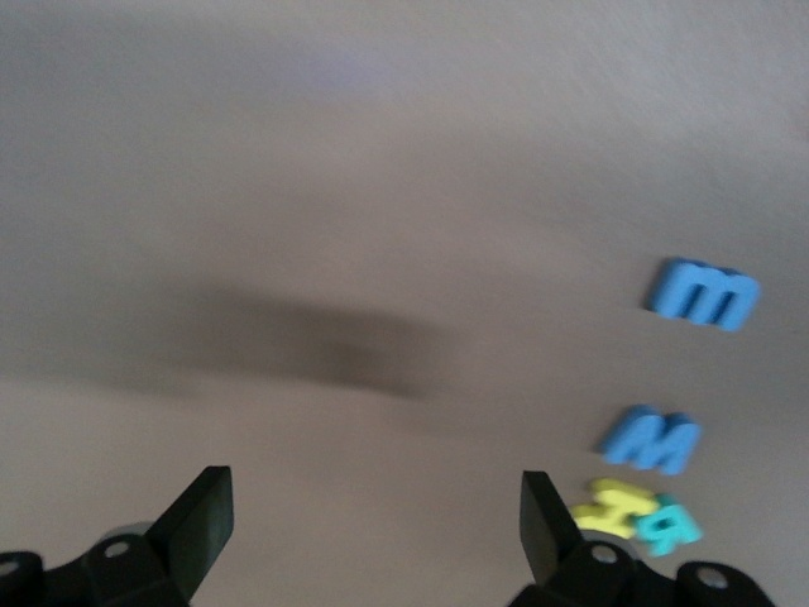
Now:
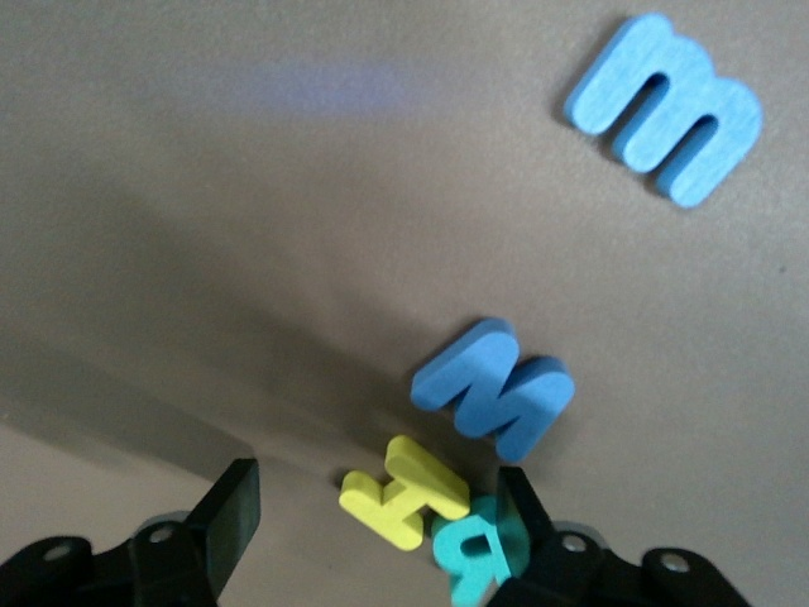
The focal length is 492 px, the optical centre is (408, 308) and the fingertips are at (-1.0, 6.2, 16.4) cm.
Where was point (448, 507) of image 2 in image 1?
[642, 509]
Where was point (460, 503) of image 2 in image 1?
[650, 503]
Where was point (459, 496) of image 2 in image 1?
[648, 500]
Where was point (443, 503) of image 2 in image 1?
[638, 508]
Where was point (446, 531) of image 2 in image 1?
[646, 521]
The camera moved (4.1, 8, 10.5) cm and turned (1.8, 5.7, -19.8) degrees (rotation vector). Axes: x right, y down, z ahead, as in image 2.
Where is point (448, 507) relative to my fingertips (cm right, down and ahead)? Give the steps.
Match in image 1: (642, 509)
Lens distortion: small
Without the rotation = (642, 509) rotated by (-1.8, -5.7, 19.8) degrees = (507, 578)
Parallax in y = 578 − 507 = 71 px
Pixels from centre = 578 − 308 = 270 px
Depth = (focal length × move down − pixels from centre × move ahead) ÷ parallax = (492 × 8 − 270 × 10.5) ÷ 71 = (3936 − 2835) ÷ 71 = 1101 ÷ 71 = 15.5 cm
Right of the camera = (x − centre x) × depth ÷ focal length = (448 − 408) × 15.5 ÷ 492 = 1.3 cm
Down from the camera = (y − centre y) × depth ÷ focal length = (507 − 308) × 15.5 ÷ 492 = 6.3 cm
Offset = (right, down, depth) − fingertips = (1.3, 6.3, 15.5) − (-1.0, 6.2, 16.4) = (2.3, 0.1, -0.9) cm
Would closing now pinch that exact spot? maybe
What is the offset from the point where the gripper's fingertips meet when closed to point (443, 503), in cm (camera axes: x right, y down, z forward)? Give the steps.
Match in image 1: (638, 508)
Lens distortion: small
Without the rotation = (638, 508) rotated by (-1.8, -5.7, 19.8) degrees = (504, 576)
Parallax in y = 576 − 503 = 73 px
Pixels from centre = 576 − 308 = 268 px
Depth = (focal length × move down − pixels from centre × move ahead) ÷ parallax = (492 × 8 − 268 × 10.5) ÷ 73 = (3936 − 2814) ÷ 73 = 1122 ÷ 73 = 15.4 cm
Right of the camera = (x − centre x) × depth ÷ focal length = (443 − 408) × 15.4 ÷ 492 = 1.1 cm
Down from the camera = (y − centre y) × depth ÷ focal length = (503 − 308) × 15.4 ÷ 492 = 6.1 cm
Offset = (right, down, depth) − fingertips = (1.1, 6.1, 15.4) − (-1.0, 6.2, 16.4) = (2.1, -0.1, -1.0) cm
Would closing now pinch that exact spot? maybe
